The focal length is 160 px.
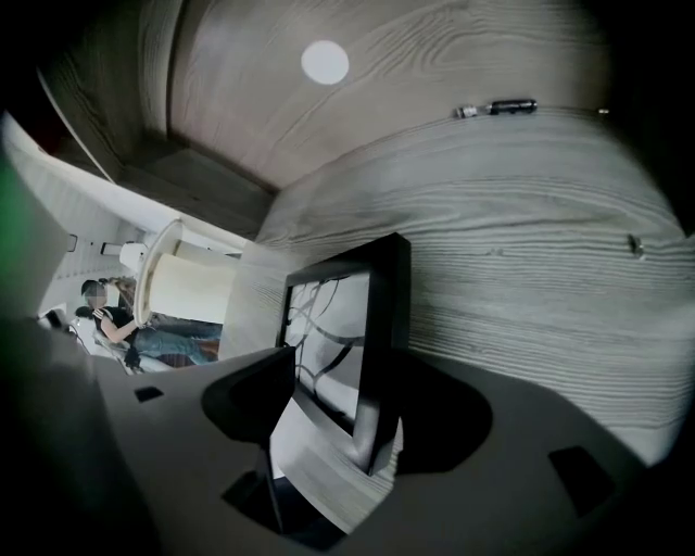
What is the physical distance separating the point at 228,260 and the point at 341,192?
4.939ft

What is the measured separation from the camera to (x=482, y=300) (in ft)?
0.26

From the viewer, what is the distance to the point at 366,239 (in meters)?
0.15

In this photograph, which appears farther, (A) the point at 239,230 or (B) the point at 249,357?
(A) the point at 239,230

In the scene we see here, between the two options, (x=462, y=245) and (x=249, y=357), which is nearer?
(x=249, y=357)

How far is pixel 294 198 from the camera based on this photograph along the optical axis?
280 mm

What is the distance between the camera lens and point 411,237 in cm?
12.0

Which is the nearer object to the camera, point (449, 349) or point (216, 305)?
point (449, 349)

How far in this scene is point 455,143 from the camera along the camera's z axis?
4.31 inches

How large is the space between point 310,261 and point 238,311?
0.805 feet

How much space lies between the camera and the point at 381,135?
17.0cm

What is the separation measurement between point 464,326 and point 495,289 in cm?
2.9

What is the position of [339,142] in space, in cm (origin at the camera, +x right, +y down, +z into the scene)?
(-0.9, -18.7, 19.7)

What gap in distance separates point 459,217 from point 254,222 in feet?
1.31

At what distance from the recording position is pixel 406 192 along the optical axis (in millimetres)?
132

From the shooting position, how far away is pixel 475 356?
0.07 meters

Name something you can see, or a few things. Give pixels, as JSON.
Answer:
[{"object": "grey wood-grain table", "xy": [522, 217]}]

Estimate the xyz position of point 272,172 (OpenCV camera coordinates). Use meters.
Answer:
(-0.152, -0.210, 0.290)
